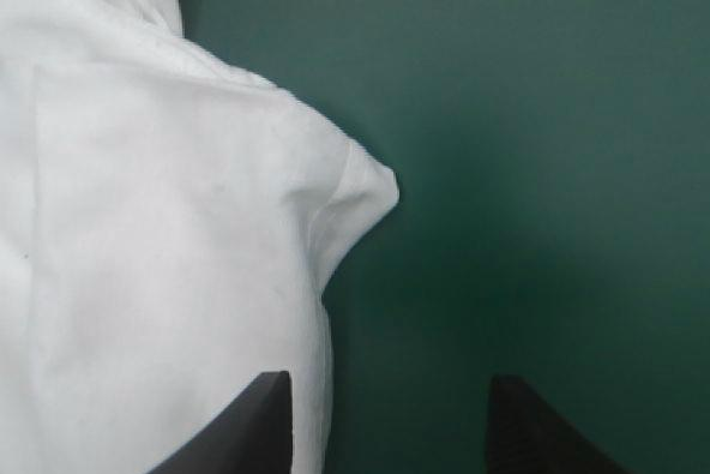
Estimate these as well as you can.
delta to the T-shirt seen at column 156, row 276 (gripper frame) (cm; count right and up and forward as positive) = [-6.8, 0.7, 5.9]
